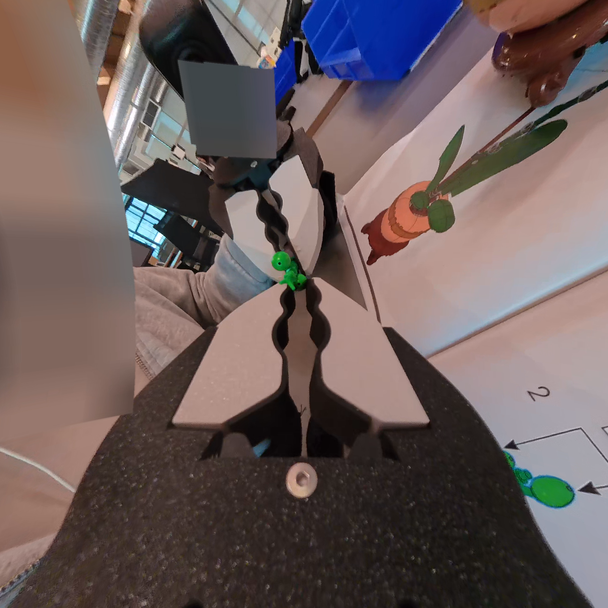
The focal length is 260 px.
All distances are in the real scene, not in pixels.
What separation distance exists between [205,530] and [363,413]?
4.0cm

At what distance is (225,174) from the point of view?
200 millimetres

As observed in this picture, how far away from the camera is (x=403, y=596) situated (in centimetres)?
3.7

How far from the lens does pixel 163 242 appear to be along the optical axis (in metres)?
4.577

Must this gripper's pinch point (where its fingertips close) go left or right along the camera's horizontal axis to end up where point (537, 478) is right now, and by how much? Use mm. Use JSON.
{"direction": "right", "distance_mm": 75}

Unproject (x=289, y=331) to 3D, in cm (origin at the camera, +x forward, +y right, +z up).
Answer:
(24.1, -1.4, -2.6)

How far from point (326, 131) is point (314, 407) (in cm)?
48.4

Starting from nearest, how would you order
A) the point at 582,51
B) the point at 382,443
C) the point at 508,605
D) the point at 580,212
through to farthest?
the point at 508,605 → the point at 382,443 → the point at 580,212 → the point at 582,51

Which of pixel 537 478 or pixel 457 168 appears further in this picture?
pixel 457 168

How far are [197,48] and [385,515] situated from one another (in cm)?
22.9

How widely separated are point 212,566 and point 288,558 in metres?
0.012

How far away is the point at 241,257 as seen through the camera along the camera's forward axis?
0.306m

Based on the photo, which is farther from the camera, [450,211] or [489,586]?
[450,211]

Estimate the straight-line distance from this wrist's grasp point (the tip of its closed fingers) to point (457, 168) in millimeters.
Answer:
129

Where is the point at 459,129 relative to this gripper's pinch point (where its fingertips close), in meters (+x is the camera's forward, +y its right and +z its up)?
(0.037, 0.111, 0.113)

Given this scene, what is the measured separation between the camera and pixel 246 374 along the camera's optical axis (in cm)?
7.5

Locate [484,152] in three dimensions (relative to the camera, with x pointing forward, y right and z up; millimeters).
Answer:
(154, 110, 92)

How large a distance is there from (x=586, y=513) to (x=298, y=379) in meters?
0.152

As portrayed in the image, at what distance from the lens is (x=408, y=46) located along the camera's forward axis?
268 millimetres

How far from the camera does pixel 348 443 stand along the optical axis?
2.85 inches

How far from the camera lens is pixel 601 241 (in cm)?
9.2

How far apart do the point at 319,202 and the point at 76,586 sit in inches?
6.56

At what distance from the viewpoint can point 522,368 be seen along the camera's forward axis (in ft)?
0.311

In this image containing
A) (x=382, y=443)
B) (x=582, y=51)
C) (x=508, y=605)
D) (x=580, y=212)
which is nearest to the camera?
(x=508, y=605)

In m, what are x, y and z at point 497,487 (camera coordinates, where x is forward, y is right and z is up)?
(0.052, 0.039, -0.037)

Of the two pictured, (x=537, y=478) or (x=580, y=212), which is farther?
(x=580, y=212)

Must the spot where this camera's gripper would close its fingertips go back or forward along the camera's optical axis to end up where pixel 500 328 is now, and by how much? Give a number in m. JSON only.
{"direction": "back", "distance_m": 0.037}
